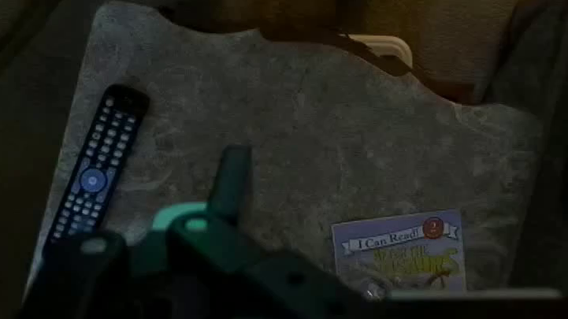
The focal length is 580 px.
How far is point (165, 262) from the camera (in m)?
0.11
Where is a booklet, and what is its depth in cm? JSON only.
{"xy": [400, 249], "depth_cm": 67.7}
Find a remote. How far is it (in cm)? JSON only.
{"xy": [102, 163], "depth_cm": 63.4}
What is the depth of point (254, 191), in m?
0.67
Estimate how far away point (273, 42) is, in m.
0.67
